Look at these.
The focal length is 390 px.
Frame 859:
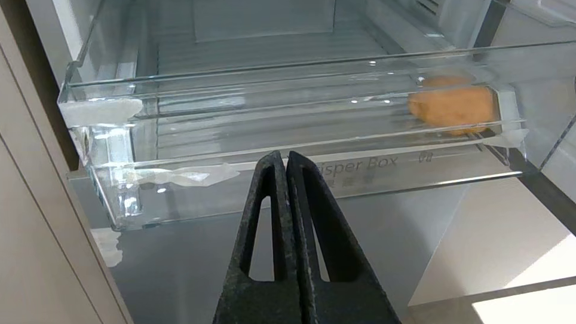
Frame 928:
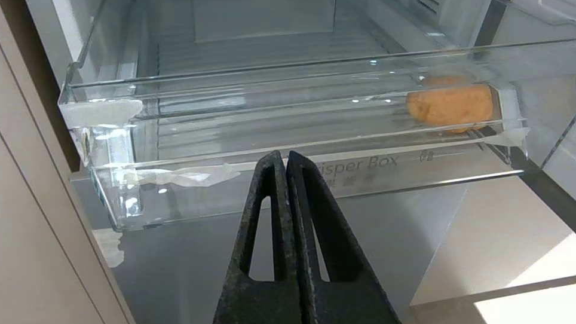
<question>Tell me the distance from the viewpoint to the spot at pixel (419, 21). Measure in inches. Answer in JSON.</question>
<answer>{"result_in": 23.4}</answer>
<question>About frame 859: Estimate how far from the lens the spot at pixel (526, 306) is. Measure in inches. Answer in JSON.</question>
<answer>{"result_in": 46.3}</answer>
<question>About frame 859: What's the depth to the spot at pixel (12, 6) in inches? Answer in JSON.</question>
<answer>{"result_in": 17.3}</answer>
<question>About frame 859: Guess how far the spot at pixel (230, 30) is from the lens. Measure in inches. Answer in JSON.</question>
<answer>{"result_in": 24.7}</answer>
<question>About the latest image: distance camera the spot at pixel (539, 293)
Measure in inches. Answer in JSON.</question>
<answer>{"result_in": 47.4}</answer>
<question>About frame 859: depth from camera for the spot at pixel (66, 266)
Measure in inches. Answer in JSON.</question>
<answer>{"result_in": 28.2}</answer>
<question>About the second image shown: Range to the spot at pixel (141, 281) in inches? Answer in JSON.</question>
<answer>{"result_in": 25.7}</answer>
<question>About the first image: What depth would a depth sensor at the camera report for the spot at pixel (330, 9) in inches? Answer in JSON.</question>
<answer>{"result_in": 25.7}</answer>
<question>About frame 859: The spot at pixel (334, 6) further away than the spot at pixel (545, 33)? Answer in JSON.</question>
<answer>{"result": true}</answer>
